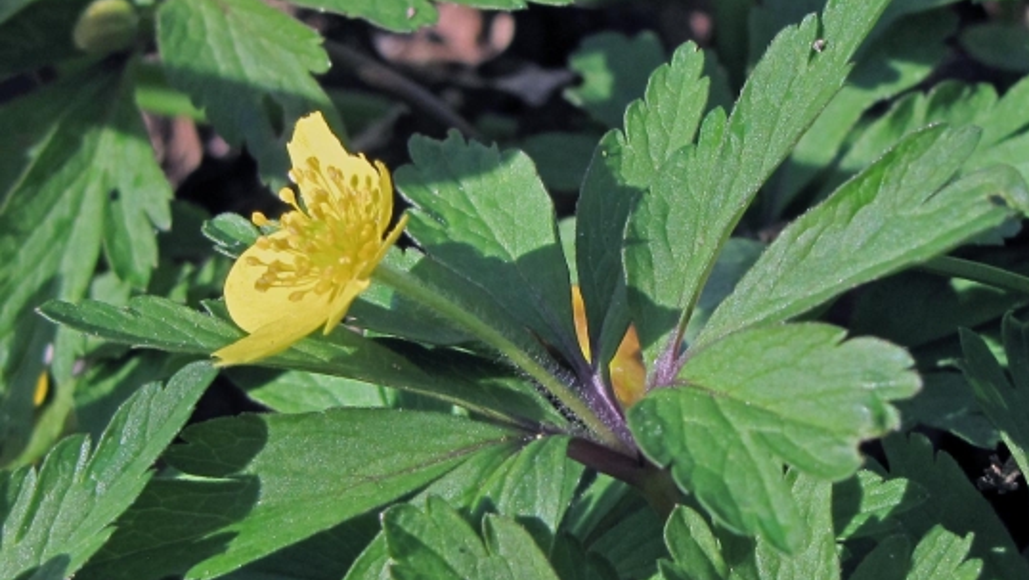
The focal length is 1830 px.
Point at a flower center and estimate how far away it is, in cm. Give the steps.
Position in the image: (326, 232)
Opposite edges: (266, 290), (381, 165)
Size in pixels = √((381 − 266)² + (290 − 165)²) = 170 px
Real size ≈ 1.1 cm
Distance = focal length × real size ÷ size in pixels = 1830 × 1.1 ÷ 170 = 11.8 cm
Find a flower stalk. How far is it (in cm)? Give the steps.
Position in the image: (505, 351)
Opposite edges: (383, 263), (635, 450)
Size in pixels = √((635 − 383)² + (450 − 263)²) = 314 px
Real size ≈ 2.1 cm
Distance = focal length × real size ÷ size in pixels = 1830 × 2.1 ÷ 314 = 12.2 cm
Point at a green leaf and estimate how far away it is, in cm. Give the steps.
Position in the image: (312, 355)
Opposite edges: (44, 305), (553, 412)
Size in pixels = √((553 − 44)² + (412 − 305)²) = 520 px
Real size ≈ 3.6 cm
Distance = focal length × real size ÷ size in pixels = 1830 × 3.6 ÷ 520 = 12.7 cm
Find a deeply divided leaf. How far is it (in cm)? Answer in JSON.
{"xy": [748, 146], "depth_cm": 12.3}
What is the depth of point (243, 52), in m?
0.164
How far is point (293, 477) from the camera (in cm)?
12.5
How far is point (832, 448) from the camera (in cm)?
10.8
